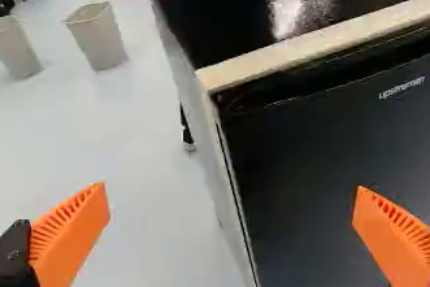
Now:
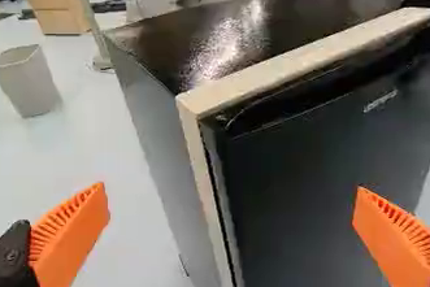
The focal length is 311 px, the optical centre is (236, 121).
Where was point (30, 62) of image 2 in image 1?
[101, 19]
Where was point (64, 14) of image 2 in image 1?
out of view
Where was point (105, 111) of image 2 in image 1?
[164, 69]
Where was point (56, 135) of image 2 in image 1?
[120, 88]
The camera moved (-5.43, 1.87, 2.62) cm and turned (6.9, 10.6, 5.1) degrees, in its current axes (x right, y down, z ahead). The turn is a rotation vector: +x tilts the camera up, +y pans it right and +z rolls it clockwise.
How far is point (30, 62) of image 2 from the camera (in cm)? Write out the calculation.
Same point in image 1: (101, 19)
Lens distortion: small
With the camera's turn undone = (101, 19) rotated by (-6.9, -10.6, -5.1) degrees = (24, 66)
Disparity in x = 24 - 30 = -6 px, too small to triangulate
Depth by eye ≈ 186.8 cm
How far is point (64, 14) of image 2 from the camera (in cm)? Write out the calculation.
Same point in image 1: out of view, so can't triangulate
Depth by eye ≈ 327.0 cm
